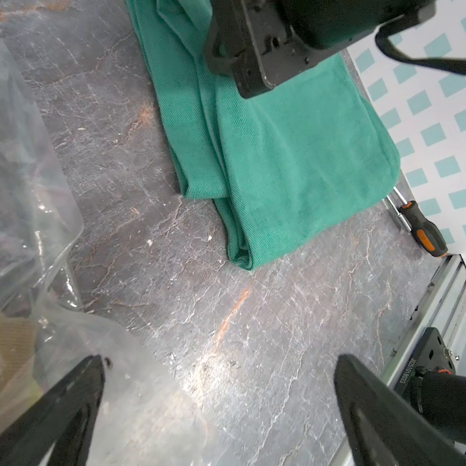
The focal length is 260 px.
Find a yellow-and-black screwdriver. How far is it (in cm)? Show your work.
Pixel: (426, 235)
Edge pixels: (401, 203), (444, 255)
Span in the image = √((444 - 401)² + (255 - 203)²) = 67 px
Real span ≈ 10.3 cm
Depth = focal length · real span / span in the image = 260 · 10.3 / 67 = 40.0 cm
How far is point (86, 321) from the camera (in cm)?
16.4
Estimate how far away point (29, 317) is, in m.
0.150
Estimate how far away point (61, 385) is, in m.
0.078
